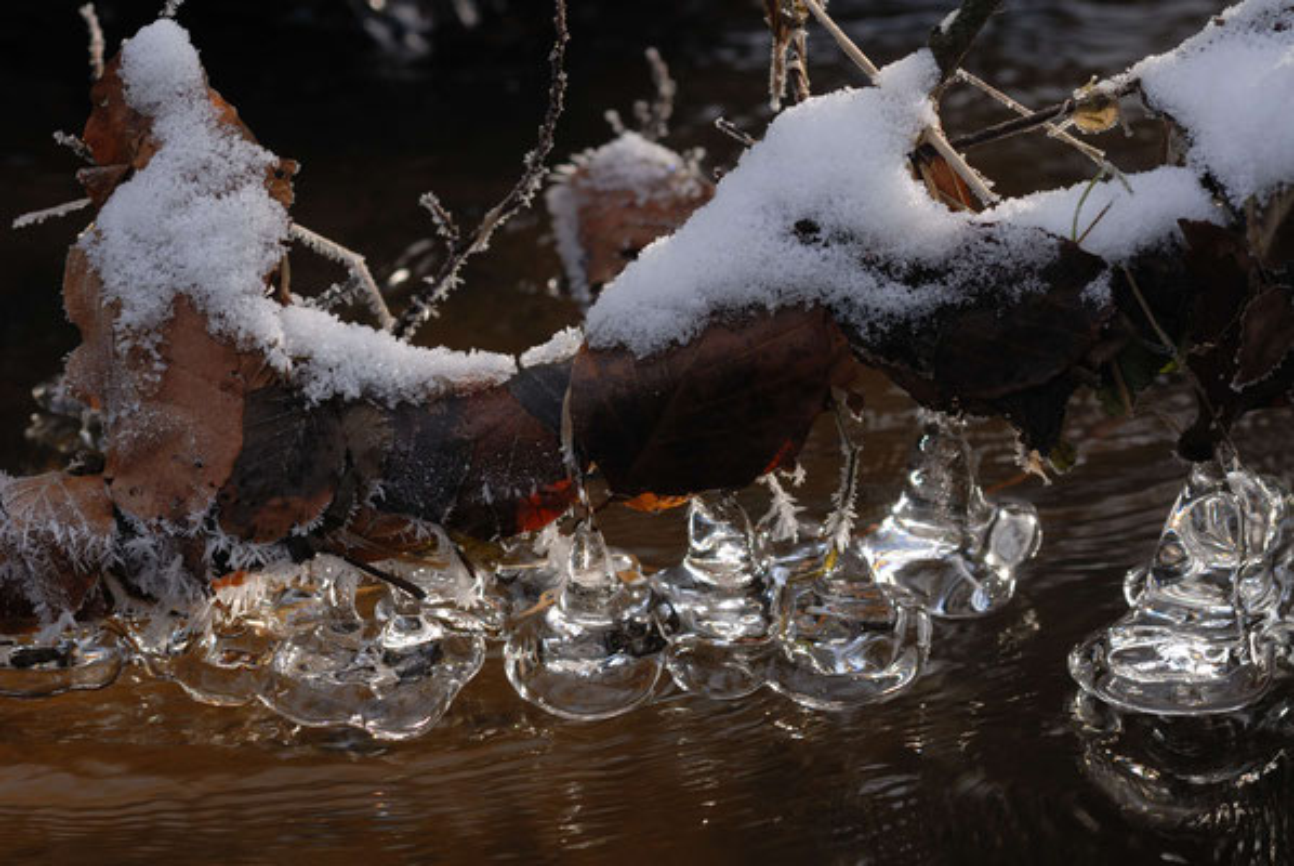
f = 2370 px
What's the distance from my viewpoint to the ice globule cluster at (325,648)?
Around 52.4 cm.
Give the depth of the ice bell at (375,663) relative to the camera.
Somewhere near 52.1 cm.
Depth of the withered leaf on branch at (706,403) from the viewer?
47.3 cm.
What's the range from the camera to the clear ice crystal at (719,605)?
The camera is 53.0 cm from the clear ice crystal at (719,605).
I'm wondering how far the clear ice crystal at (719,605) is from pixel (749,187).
Somewhere around 9.9 cm.
